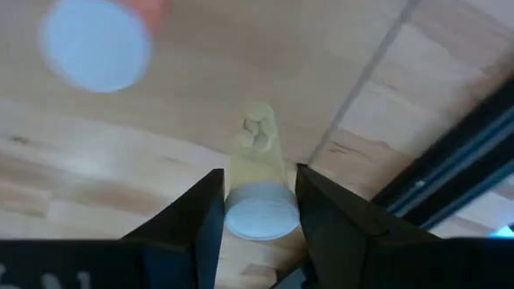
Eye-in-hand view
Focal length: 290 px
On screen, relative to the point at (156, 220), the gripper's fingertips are higher.
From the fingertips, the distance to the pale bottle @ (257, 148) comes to 1.3cm.
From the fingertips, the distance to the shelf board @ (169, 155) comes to 15.3cm.
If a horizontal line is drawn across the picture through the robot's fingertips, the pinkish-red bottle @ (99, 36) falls above it.
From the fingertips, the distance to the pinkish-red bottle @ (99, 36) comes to 7.2cm.
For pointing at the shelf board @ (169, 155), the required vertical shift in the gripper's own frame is down.
